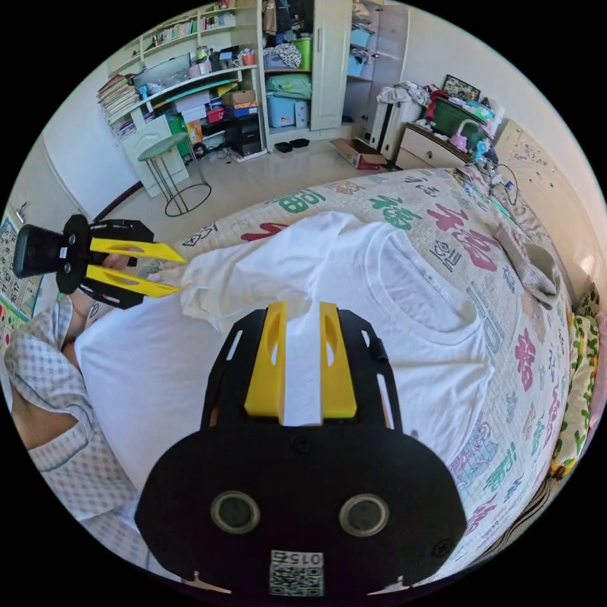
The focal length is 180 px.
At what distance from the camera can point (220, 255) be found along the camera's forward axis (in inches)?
8.94

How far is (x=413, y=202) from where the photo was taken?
0.320 meters

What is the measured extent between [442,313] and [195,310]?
0.333 m

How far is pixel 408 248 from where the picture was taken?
0.253 meters

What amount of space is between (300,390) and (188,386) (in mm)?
132

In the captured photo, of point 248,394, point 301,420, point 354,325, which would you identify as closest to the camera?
point 248,394

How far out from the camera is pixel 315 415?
0.546ft

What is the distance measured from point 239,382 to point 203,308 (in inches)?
6.65

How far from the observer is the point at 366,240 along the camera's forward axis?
25.7 centimetres

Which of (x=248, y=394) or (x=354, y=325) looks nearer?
(x=248, y=394)

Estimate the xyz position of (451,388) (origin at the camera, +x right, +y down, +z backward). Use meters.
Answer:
(0.191, 0.106, -0.166)

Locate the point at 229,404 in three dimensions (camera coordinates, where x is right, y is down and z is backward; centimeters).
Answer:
(-2.8, 3.8, -5.8)

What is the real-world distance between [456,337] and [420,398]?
0.342 ft

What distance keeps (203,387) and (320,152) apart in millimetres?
1911

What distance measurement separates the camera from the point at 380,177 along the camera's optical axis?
368 millimetres

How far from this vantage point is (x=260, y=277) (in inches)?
8.48

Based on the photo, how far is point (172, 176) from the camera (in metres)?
1.024

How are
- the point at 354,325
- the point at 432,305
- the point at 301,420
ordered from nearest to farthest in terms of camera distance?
the point at 354,325, the point at 301,420, the point at 432,305

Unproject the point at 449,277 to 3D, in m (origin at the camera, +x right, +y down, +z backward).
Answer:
(0.237, -0.047, -0.229)

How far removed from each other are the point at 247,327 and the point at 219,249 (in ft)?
0.618

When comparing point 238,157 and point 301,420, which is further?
point 238,157

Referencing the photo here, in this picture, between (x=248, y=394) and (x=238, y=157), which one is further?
(x=238, y=157)

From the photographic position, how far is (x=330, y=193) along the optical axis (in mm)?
310
